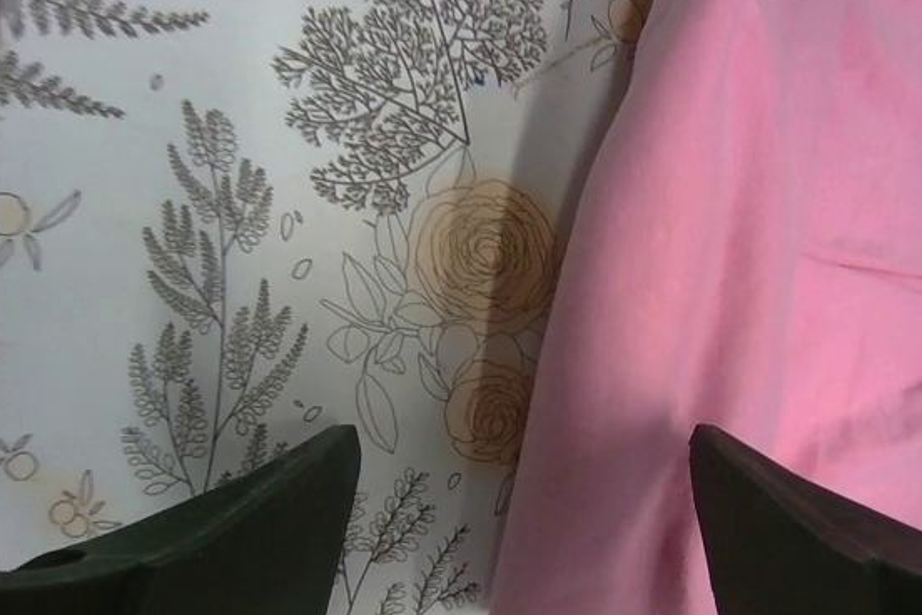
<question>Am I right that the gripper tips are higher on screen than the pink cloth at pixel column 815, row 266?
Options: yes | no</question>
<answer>no</answer>
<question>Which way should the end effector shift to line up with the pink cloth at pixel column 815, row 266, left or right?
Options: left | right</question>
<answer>right</answer>
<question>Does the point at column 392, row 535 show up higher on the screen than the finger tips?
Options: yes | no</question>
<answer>no</answer>
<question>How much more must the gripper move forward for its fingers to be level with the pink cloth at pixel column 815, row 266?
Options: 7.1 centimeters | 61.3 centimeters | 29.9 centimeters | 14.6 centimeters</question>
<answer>7.1 centimeters</answer>
